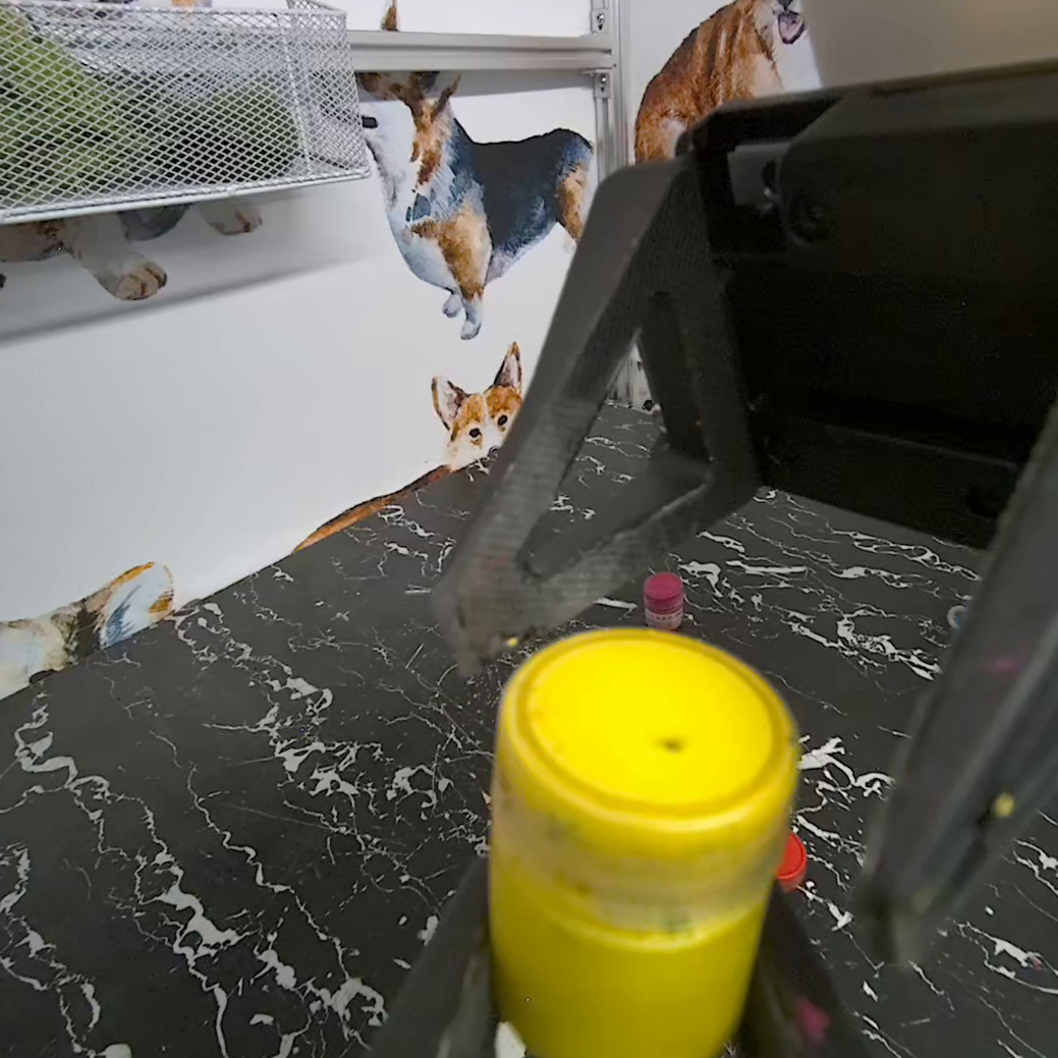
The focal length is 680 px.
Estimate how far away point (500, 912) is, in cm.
7.0
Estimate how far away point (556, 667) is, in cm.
7.6
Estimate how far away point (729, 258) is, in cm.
12.0
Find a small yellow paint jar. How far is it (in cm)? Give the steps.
Pixel: (647, 743)
Edge pixels: (491, 848), (773, 873)
Size in pixels = √((773 - 491)² + (873 - 848)²) = 283 px
True size ≈ 2.8 cm
Distance from the camera = focal length × true size / size in pixels = 680 × 2.8 / 283 = 6.7 cm
